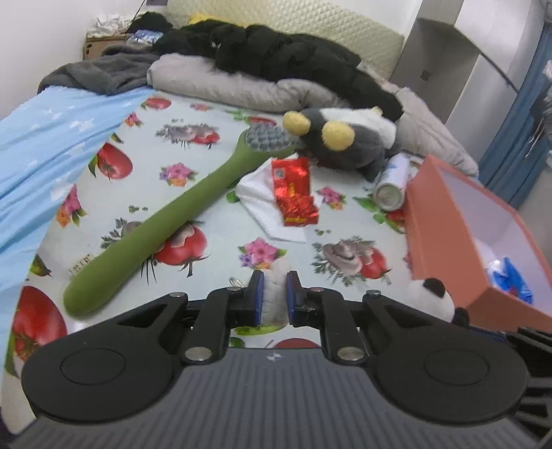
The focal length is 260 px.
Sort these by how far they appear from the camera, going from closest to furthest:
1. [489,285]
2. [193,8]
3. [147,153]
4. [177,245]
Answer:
1. [489,285]
2. [177,245]
3. [147,153]
4. [193,8]

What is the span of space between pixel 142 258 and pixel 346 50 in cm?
103.5

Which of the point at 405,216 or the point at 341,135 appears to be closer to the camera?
the point at 341,135

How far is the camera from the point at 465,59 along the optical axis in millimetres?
1325

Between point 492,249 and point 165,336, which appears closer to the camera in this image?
point 165,336

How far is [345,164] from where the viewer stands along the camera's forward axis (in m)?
0.475

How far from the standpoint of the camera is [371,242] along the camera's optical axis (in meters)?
0.377

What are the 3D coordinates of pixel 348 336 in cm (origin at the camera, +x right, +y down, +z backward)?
(2.1, 3.4, -6.6)

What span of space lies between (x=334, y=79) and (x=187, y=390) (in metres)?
0.713

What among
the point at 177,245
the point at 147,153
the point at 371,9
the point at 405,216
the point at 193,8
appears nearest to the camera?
the point at 177,245

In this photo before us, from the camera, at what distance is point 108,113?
43.2 centimetres

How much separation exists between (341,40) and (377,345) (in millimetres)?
2067

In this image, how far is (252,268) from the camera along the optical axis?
0.282 metres

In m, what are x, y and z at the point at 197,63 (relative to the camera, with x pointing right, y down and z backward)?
(-0.230, -0.453, -0.638)

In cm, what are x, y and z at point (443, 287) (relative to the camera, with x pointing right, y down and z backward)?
(11.2, 4.7, -14.1)

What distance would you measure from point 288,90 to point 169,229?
50.3cm

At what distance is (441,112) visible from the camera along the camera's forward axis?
5.538 ft

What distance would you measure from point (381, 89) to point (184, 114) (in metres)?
0.519

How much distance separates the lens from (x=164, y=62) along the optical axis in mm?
595

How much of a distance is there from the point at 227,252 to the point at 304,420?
258mm

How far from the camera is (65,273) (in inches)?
7.04

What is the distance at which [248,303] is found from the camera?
9.2cm

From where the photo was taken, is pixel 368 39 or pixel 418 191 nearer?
pixel 418 191
